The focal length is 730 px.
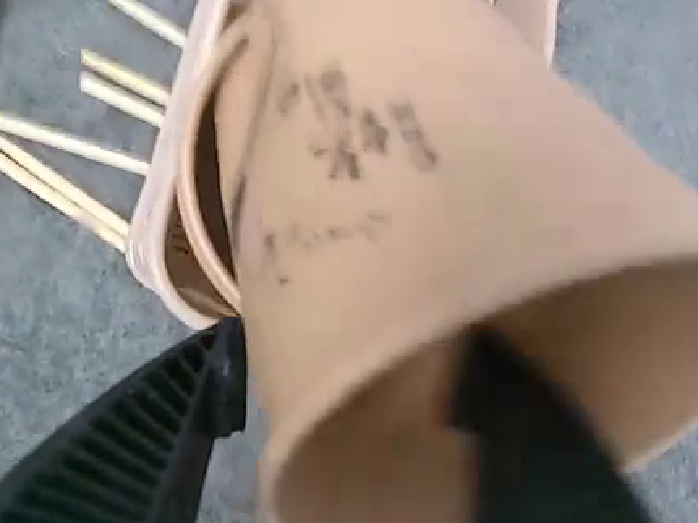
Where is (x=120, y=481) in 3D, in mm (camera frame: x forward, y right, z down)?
(93, -29, 28)

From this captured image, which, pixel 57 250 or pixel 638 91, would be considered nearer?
pixel 57 250

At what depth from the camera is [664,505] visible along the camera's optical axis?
1.295 feet

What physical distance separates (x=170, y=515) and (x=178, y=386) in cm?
2.3

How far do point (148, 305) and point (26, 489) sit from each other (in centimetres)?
22.0

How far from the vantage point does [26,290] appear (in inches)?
11.26

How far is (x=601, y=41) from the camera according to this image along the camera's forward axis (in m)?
0.389

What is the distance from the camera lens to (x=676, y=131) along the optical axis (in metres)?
0.405

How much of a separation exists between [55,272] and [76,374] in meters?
0.042

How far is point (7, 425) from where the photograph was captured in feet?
0.927

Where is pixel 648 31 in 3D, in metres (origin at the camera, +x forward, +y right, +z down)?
(0.400, 0.157, -0.122)

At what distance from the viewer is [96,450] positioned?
0.315 ft

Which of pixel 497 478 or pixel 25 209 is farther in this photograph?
pixel 25 209

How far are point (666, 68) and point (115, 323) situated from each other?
1.020 feet

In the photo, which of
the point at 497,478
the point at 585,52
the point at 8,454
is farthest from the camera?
the point at 585,52

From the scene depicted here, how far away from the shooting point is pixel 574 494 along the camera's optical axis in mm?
95

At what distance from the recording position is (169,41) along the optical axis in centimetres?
30.8

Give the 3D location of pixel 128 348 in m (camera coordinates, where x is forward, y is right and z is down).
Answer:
(0.300, -0.091, 0.036)

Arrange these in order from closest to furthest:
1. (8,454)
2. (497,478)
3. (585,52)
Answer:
(497,478) → (8,454) → (585,52)

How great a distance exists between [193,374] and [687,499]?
1.175 feet

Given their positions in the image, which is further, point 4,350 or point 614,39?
point 614,39

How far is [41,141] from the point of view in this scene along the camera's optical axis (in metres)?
0.288
